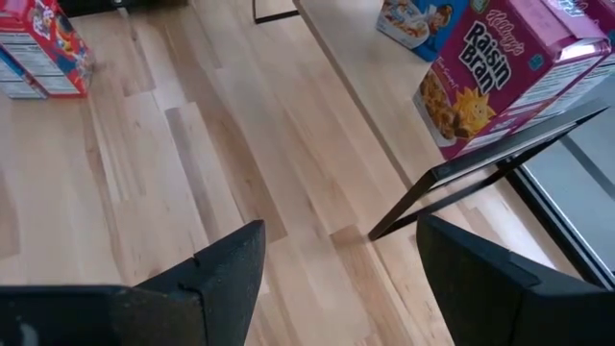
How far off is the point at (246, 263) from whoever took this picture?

Roughly 8.2 cm.

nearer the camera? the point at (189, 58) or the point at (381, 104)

The point at (381, 104).

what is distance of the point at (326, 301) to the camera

Roughly 34.7 cm.

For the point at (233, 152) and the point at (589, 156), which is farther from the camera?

The point at (589, 156).

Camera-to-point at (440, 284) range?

Roughly 8.9 cm.

